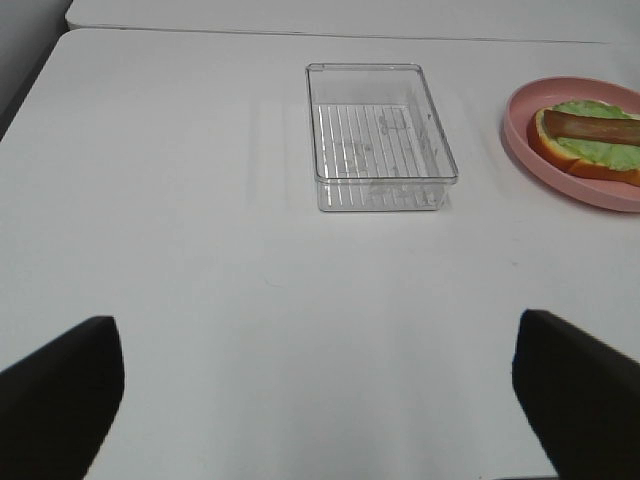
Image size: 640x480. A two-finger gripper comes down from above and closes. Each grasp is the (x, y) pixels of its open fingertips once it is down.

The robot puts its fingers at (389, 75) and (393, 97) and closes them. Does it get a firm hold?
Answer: Yes

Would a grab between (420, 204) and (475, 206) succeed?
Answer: No

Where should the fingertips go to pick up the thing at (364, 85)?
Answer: [[404, 136], [451, 137]]

